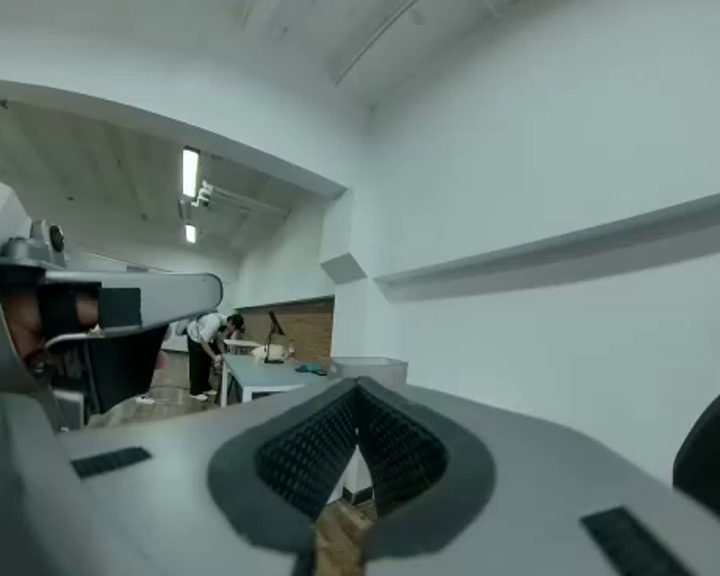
Question: i need the depth for pixel (x=387, y=348)
I need it in m. Round it.
Answer: 1.5

Question: what depth is pixel (x=296, y=237) at
I need it in m. Round it.
Answer: 2.9

Question: Nearer to camera: pixel (x=459, y=335), or pixel (x=428, y=299)?
Answer: pixel (x=459, y=335)

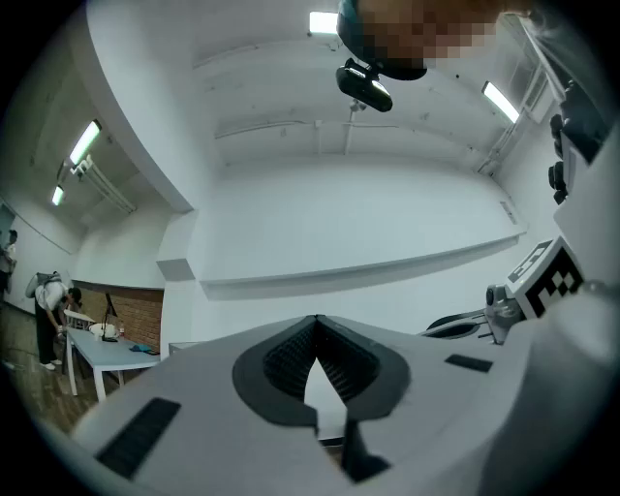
Question: i need the depth for pixel (x=412, y=157)
I need it in m. Round it.
Answer: 1.8

Question: what depth is pixel (x=327, y=111) at
I need it in m. Round it.
Answer: 1.3

Question: Nearer to camera: pixel (x=273, y=147), or pixel (x=313, y=270)?
Answer: pixel (x=313, y=270)

